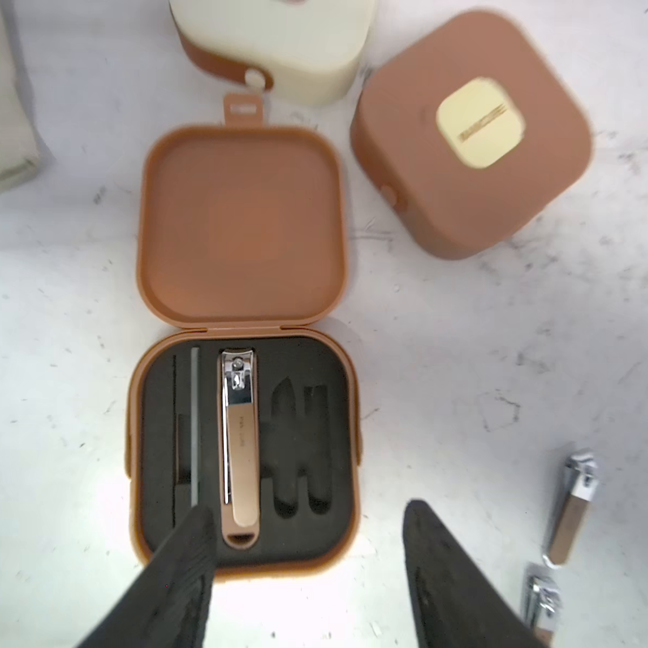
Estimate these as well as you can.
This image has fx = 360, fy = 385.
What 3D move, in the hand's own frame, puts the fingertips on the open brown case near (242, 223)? 0.036 m to the left, 0.042 m up, 0.134 m forward.
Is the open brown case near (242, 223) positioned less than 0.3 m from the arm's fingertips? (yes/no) Yes.
